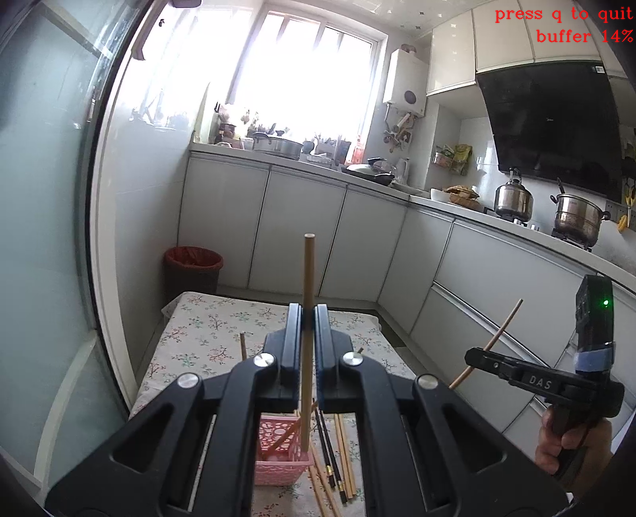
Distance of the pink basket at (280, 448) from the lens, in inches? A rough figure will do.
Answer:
Close to 11 inches.
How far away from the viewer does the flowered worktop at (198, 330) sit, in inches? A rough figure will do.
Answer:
It's 20 inches away.
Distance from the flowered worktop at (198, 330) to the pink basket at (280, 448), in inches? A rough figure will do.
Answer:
It comes to 13 inches.
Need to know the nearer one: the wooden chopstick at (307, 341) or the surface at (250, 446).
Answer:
Looks like the surface at (250, 446).
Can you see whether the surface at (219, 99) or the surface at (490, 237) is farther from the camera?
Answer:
The surface at (219, 99).
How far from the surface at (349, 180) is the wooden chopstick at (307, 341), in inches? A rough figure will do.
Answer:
They're about 46 inches apart.
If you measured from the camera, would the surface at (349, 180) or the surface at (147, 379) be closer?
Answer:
The surface at (147, 379) is nearer the lens.
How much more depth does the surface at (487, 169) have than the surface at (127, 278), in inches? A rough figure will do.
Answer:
About 28 inches further away.
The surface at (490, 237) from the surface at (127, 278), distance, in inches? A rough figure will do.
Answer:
I get 49 inches.
